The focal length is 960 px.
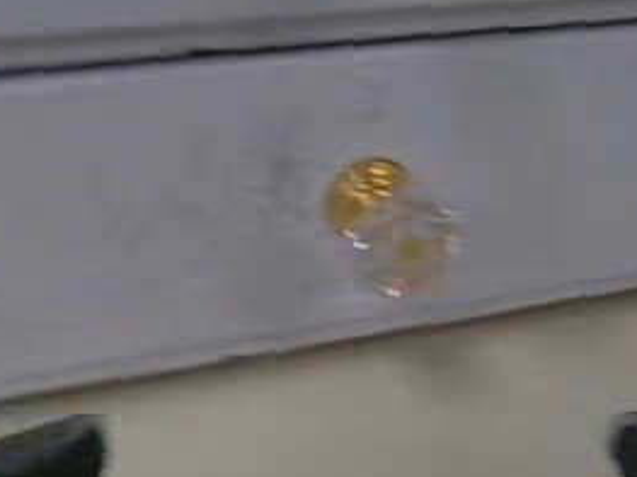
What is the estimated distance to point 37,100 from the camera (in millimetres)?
126

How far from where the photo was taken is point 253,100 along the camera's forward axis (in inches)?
5.37

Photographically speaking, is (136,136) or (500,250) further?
(500,250)

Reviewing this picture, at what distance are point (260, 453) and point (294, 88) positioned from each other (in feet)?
0.18

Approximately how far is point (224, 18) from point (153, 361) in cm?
5.6

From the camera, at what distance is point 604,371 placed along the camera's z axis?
0.17 metres

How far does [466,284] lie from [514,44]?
0.04 metres

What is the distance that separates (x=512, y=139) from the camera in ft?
0.51

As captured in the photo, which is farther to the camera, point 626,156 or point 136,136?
point 626,156

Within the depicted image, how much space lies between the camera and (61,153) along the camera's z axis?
13.1 cm

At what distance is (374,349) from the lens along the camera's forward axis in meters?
0.17

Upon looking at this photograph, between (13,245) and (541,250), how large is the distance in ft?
0.29

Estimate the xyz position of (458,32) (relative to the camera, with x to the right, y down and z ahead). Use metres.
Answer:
(0.020, -0.029, 0.143)

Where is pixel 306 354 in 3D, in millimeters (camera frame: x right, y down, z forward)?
(-2, 20, 168)

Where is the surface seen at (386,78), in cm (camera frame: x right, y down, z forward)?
(0.9, -2.2, 14.2)

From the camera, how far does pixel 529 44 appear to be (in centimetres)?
14.7

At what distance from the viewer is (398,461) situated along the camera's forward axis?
0.485 feet

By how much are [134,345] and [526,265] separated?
70 millimetres

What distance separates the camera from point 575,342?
0.18 metres

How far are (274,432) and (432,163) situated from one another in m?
0.05
